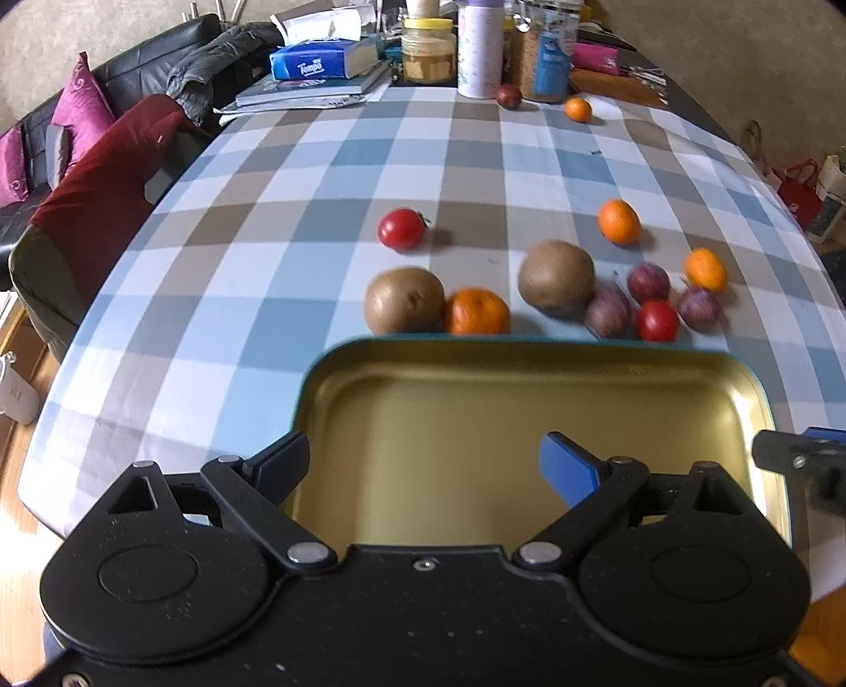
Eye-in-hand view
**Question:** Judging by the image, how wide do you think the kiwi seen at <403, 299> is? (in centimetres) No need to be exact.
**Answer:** 5

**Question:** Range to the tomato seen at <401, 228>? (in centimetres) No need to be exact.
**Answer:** 30

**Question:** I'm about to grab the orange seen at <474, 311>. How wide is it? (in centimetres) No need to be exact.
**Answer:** 4

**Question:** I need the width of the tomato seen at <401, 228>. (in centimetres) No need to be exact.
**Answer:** 4

